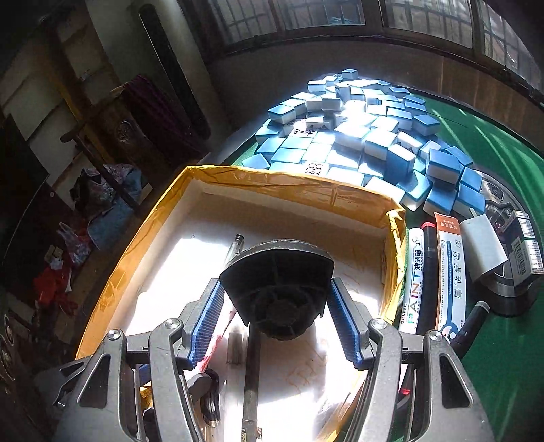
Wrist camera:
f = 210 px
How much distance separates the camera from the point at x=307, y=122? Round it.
29 cm
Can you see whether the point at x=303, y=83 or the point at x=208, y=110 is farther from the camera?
the point at x=208, y=110
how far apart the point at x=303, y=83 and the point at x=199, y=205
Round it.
132 cm
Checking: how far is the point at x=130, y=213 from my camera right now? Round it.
117 cm
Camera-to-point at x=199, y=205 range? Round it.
23 cm
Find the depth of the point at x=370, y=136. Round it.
21 cm
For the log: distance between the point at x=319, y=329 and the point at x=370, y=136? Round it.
22 cm
